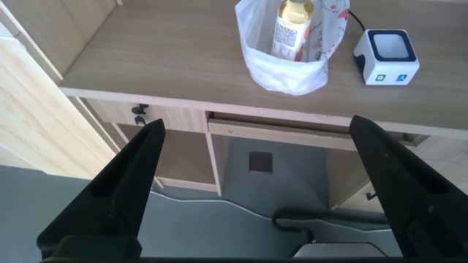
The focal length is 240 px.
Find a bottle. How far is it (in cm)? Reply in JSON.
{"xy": [293, 26], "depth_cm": 43.9}
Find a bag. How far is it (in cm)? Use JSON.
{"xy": [293, 77], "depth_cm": 44.2}
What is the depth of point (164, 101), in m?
0.494
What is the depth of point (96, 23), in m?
0.605
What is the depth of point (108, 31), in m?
0.607
